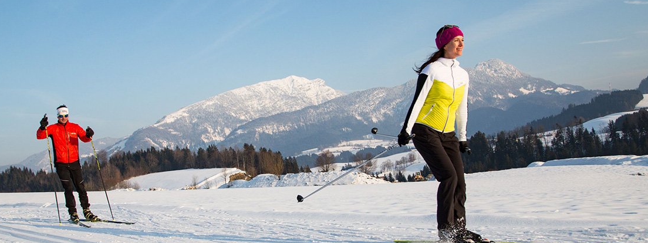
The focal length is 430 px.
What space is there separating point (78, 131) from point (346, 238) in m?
6.58

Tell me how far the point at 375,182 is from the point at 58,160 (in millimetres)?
40953

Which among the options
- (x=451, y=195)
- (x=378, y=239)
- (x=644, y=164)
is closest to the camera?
(x=451, y=195)

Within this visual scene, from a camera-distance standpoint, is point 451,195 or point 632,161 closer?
point 451,195

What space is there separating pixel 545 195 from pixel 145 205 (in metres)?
12.5

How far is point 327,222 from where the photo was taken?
25.4 feet

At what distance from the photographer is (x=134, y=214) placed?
10.2 meters

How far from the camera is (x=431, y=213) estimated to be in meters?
8.34

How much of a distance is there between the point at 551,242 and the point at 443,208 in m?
1.29

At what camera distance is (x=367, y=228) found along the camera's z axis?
22.0 feet

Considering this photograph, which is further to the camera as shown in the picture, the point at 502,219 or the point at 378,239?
the point at 502,219

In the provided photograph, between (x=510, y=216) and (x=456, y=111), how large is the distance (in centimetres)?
291

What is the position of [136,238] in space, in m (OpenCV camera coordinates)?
(-2.63, 1.64, 5.94)

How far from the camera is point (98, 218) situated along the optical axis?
346 inches

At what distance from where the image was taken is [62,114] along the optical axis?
883 centimetres

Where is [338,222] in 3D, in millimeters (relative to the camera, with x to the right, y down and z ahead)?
(270, 1825, 7793)

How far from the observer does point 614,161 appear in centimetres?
4283

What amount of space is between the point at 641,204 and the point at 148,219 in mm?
9913

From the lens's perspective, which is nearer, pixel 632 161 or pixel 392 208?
pixel 392 208

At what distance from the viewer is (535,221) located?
21.4ft

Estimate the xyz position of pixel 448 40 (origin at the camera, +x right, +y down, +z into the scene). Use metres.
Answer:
(1.37, -0.89, 4.79)

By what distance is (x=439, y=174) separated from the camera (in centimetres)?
463

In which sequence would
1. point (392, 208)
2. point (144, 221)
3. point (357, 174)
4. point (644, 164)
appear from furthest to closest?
point (357, 174) → point (644, 164) → point (392, 208) → point (144, 221)
